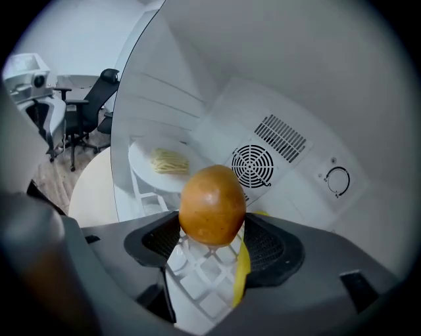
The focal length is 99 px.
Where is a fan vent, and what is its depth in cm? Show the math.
Location: (251, 165)
Edges: (252, 144), (252, 188)
Size in the image = 188 - 144 = 44 px
Real size: about 8.1 cm
Depth = focal length * real size / size in the image = 99 * 8.1 / 44 = 18.2 cm
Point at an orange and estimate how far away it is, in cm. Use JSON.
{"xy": [211, 205], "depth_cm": 7.3}
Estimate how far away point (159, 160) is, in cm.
15.5
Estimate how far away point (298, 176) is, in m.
0.13
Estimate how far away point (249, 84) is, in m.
0.16
